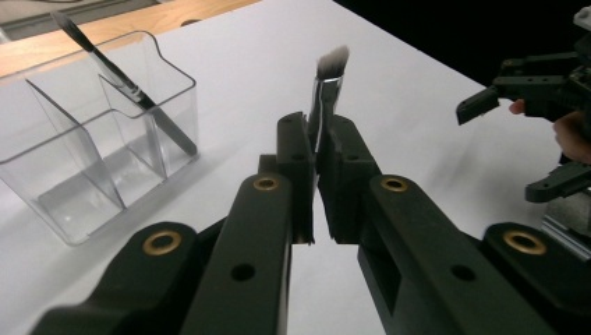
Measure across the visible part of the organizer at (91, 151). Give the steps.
Physical size ≈ 13.1 cm
Edges: (9, 185), (170, 64)
Apparent size = √((170 − 9)² + (185 − 64)²) = 201 px
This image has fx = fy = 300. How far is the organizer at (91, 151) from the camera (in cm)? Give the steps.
Distance from the camera = focal length × physical size ÷ apparent size = 300 × 13.1 ÷ 201 = 19.6 cm
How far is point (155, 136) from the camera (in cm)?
22.1
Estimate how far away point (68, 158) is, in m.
0.17
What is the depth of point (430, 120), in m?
0.40
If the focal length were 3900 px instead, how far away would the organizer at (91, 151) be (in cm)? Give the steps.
Distance from the camera = focal length × physical size ÷ apparent size = 3900 × 13.1 ÷ 201 = 254.2 cm
